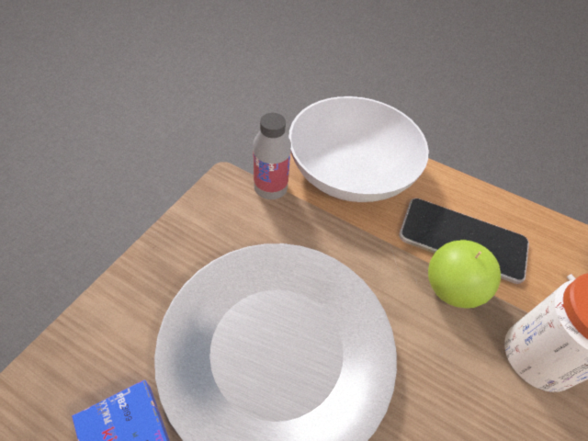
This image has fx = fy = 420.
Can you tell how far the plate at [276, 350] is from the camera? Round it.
Around 0.45 m.

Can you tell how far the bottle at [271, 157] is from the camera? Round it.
Around 0.51 m.

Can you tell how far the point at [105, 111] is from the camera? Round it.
Around 1.99 m.

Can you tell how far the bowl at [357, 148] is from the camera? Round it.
Around 0.64 m.

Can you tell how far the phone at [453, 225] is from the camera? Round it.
Around 0.56 m.

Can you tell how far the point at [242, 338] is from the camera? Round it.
Around 0.45 m.

